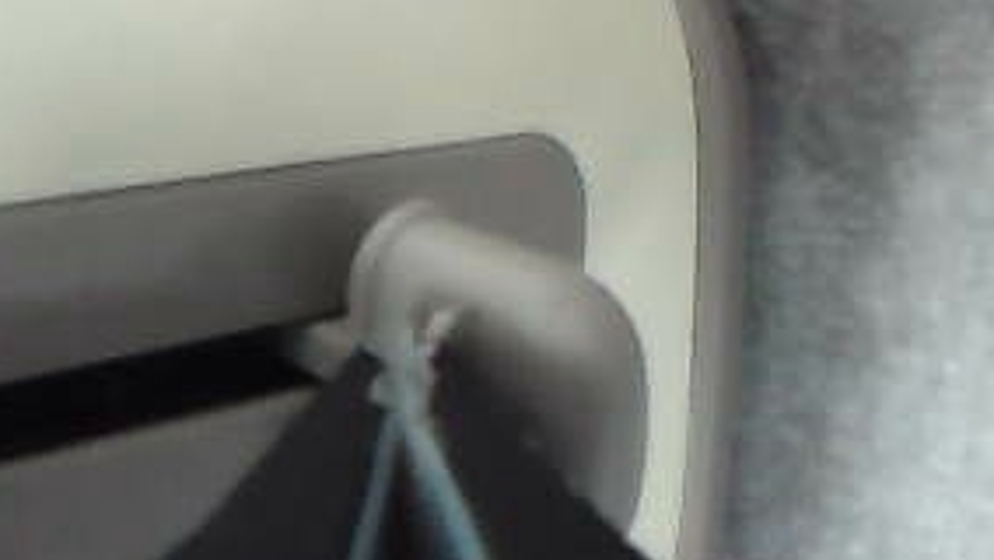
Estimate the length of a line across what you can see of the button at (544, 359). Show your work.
True size ≈ 3.2 cm
Edge pixels: (364, 234), (645, 430)
Apparent size = √((645 - 364)² + (430 - 234)²) = 343 px
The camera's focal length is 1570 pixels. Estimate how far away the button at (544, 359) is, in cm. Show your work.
Depth = focal length × true size / apparent size = 1570 × 3.2 / 343 = 14.6 cm
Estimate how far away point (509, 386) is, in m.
0.136
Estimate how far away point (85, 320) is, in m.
0.133
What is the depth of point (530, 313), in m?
0.137
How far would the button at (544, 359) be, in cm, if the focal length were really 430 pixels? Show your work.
Depth = focal length × true size / apparent size = 430 × 3.2 / 343 = 4.0 cm
